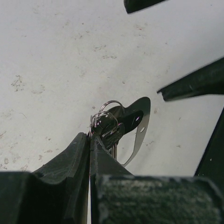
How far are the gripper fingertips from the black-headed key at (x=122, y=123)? 2.7 centimeters.
